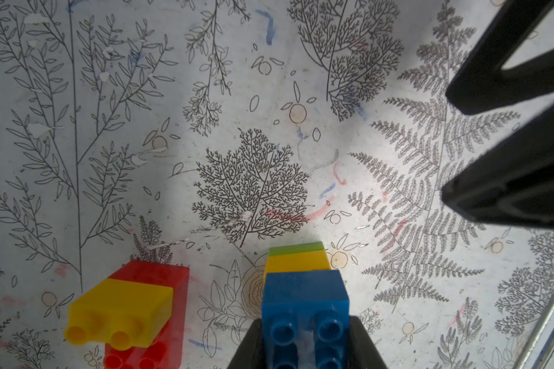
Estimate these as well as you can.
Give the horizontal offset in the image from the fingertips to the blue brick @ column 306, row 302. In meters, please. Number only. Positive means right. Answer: 0.001
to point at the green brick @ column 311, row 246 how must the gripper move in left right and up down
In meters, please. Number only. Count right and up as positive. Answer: (0.004, 0.009)
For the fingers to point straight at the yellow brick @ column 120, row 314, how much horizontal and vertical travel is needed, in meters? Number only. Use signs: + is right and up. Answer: (-0.074, 0.008)
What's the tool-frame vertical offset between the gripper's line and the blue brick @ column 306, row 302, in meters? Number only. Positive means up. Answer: 0.023
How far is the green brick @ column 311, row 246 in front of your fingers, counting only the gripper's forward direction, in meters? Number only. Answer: 0.040
